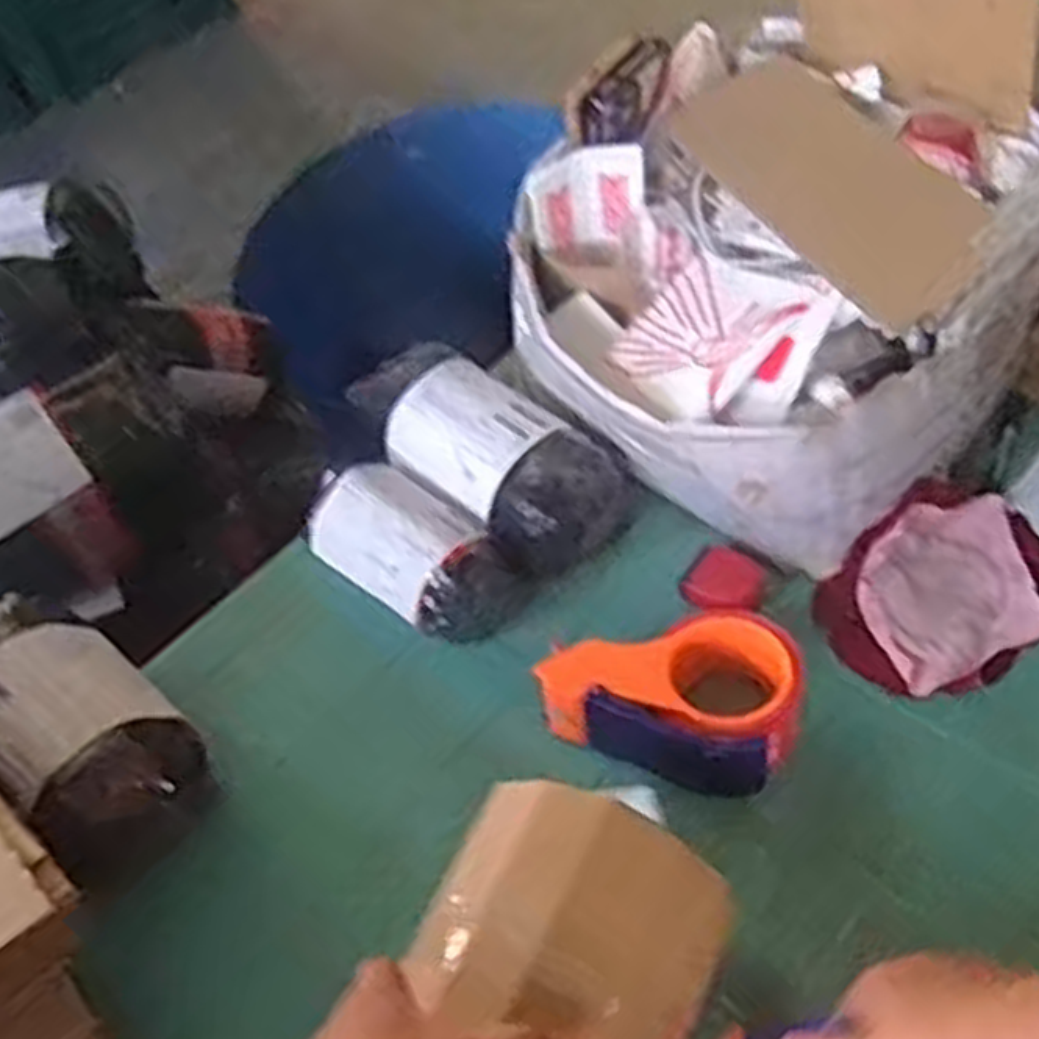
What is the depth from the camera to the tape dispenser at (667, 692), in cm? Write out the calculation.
Edges: (539, 697), (804, 697)
True size across the view ~ 16.7 cm
Apparent size = 804 - 539 = 265 px
Focal length ~ 1200 px
Distance = focal length * true size / apparent size = 1200 * 16.7 / 265 = 75.6 cm
